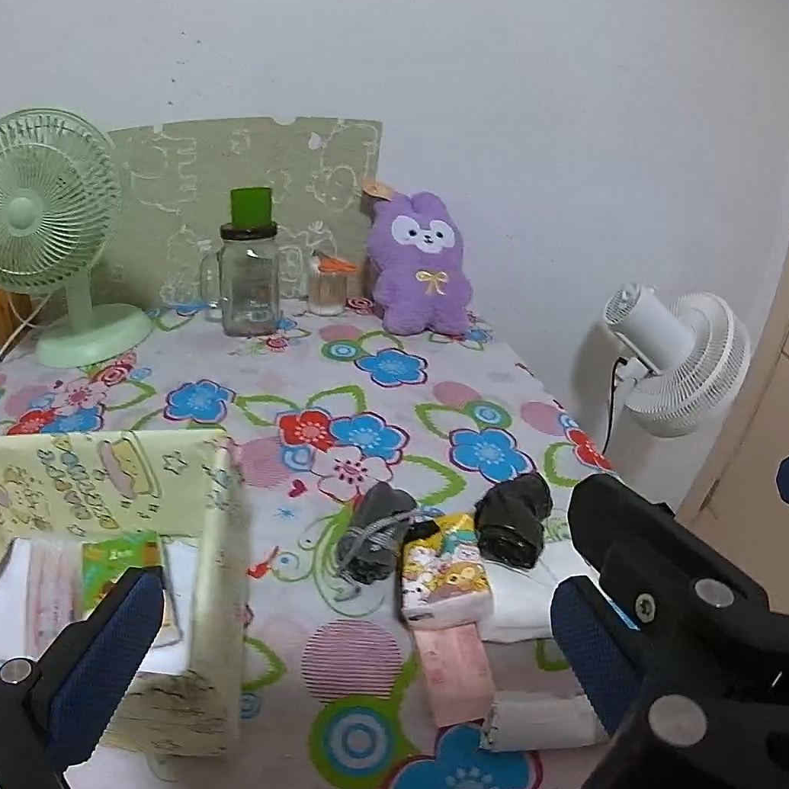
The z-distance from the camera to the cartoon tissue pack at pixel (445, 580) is 25.4 cm.
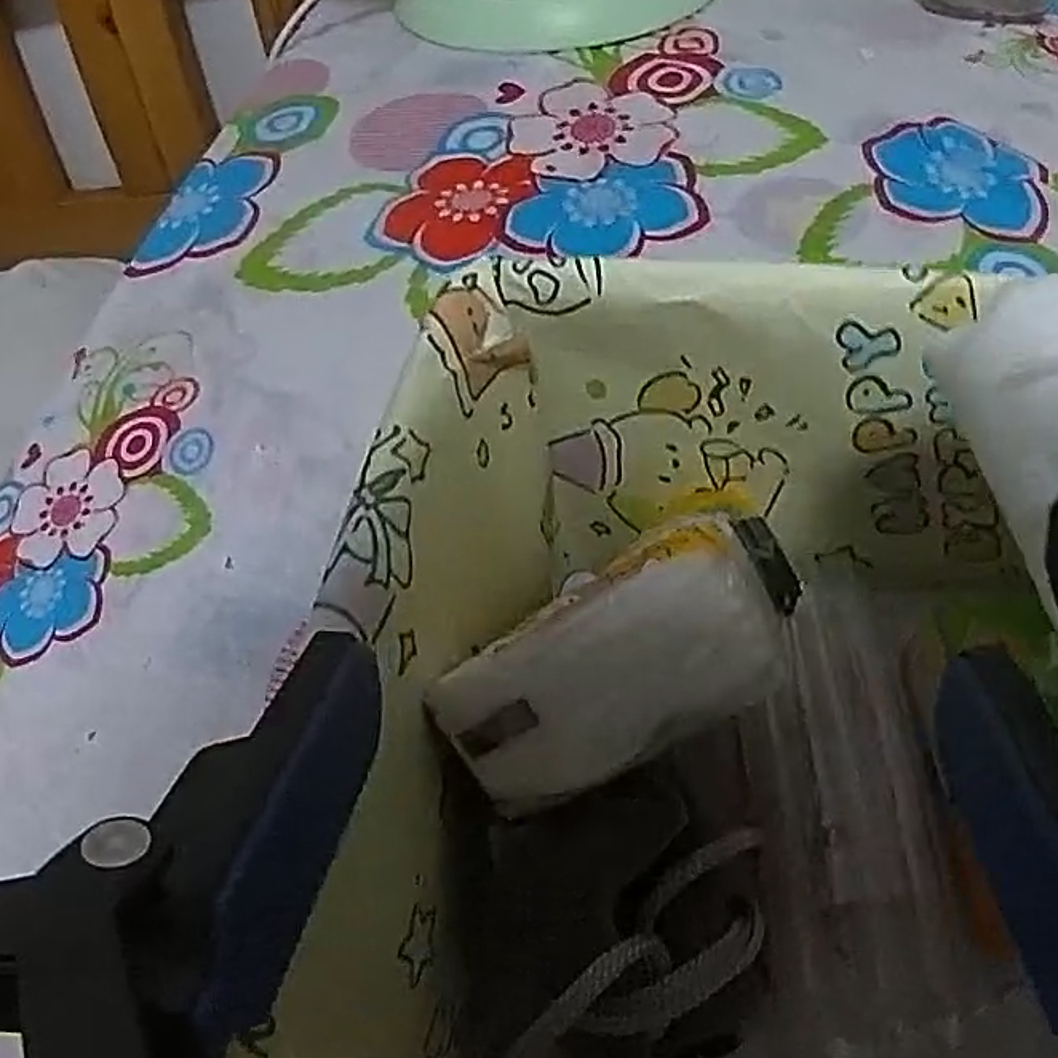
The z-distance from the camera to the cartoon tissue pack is 13.5 cm.
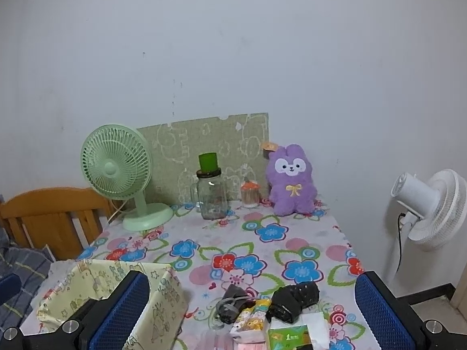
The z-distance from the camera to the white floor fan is 63.5 cm.
